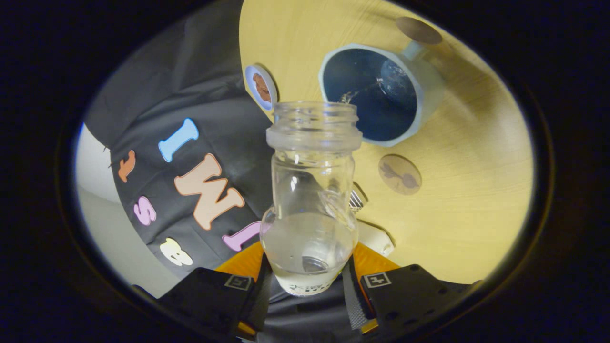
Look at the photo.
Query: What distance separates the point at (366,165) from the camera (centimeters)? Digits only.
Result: 32.8
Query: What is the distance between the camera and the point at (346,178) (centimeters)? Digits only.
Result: 7.7
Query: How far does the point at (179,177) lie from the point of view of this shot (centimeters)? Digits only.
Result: 65.5
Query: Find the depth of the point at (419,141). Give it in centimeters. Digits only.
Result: 16.7
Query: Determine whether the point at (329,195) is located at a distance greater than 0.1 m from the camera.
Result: no
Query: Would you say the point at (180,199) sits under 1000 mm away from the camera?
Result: yes
